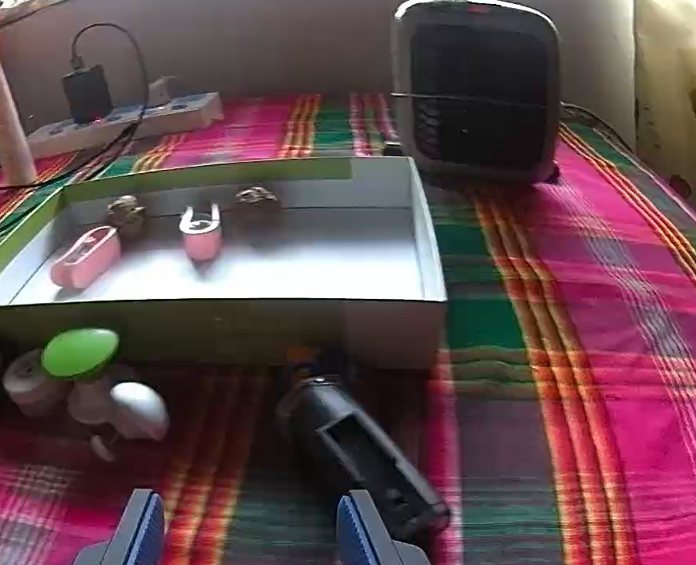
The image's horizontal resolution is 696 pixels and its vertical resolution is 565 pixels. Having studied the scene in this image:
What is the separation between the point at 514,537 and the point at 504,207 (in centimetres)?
23.1

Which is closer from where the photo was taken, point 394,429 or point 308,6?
point 394,429

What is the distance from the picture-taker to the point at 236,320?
0.18m

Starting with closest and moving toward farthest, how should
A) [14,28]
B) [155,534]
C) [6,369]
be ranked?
[155,534] → [6,369] → [14,28]

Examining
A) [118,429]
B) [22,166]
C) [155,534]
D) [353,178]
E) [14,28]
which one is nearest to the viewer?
[155,534]

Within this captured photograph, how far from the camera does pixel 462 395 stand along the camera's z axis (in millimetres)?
187

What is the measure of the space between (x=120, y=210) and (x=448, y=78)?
229 millimetres

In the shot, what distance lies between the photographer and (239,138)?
45.7 centimetres

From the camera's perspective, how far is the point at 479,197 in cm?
33.0

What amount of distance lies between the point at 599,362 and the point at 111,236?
0.881 ft

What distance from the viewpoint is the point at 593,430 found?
0.564 feet

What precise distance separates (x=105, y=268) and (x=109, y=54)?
0.49m

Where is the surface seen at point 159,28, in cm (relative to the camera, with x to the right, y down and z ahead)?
(-23.2, -36.3, 58.2)

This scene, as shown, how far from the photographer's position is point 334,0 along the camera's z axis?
57.5 centimetres

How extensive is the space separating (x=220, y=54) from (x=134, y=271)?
0.46 m

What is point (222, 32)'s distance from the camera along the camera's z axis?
0.59m

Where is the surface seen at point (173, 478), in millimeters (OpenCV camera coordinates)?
(-60, 68, 155)

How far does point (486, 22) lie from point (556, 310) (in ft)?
0.63

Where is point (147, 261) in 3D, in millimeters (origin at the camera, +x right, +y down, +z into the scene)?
(-115, -15, 272)

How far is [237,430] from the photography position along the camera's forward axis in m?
0.17

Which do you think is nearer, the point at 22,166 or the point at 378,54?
the point at 22,166

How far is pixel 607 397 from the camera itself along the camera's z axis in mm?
185

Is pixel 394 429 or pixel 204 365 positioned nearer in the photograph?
pixel 394 429
